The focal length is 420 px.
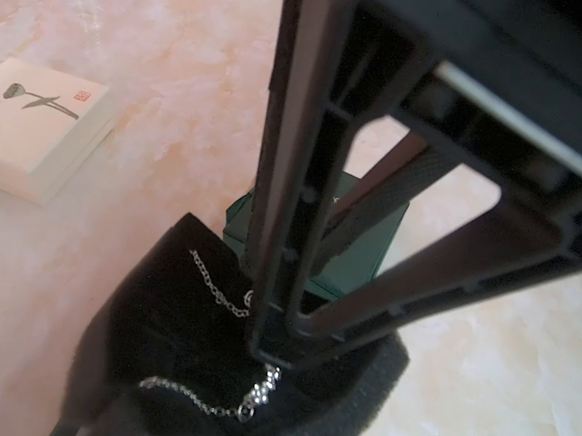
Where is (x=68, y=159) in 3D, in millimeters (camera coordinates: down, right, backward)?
(-37, -151, -264)

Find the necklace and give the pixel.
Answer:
(206, 408)

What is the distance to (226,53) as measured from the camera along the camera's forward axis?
38.9cm

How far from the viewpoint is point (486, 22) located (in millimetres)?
55

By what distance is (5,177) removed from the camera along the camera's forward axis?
0.244 meters

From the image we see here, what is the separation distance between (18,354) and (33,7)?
1.186 feet

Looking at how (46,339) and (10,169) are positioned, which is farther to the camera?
(10,169)

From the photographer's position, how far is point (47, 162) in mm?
242

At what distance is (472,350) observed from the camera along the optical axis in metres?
0.241

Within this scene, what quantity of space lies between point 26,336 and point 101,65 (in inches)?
9.54

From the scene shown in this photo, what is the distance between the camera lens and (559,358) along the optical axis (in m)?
0.246

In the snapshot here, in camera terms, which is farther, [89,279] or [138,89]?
[138,89]

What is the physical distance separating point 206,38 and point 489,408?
0.357 meters

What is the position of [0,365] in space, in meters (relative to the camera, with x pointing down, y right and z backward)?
(0.071, -0.149, -0.194)

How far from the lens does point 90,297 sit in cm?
22.4

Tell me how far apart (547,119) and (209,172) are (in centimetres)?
25.5

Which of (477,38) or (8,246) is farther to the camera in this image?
(8,246)

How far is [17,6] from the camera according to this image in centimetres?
39.9
